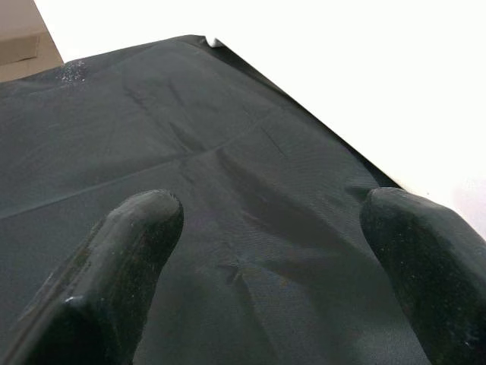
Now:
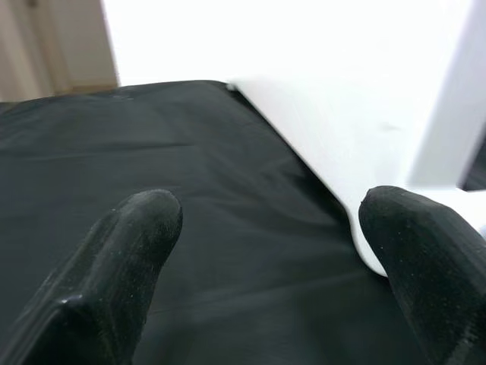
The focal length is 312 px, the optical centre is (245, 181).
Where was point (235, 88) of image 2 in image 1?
[217, 42]
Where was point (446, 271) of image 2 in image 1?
on the gripper
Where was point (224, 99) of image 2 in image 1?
[212, 65]
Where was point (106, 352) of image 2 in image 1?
on the gripper
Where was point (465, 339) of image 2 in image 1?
on the gripper
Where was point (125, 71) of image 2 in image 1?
[65, 39]
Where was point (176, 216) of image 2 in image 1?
on the gripper
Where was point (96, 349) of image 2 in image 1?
on the gripper
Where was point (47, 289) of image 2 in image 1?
on the gripper
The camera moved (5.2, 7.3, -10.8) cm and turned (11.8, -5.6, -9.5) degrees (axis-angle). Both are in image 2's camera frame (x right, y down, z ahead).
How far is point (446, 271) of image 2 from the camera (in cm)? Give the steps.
Same point in image 1: it moves with the camera, so can't triangulate
Depth by eye ≈ 6.4 cm
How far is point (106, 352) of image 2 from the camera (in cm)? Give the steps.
Same point in image 1: it moves with the camera, so can't triangulate
Depth by eye ≈ 6.2 cm
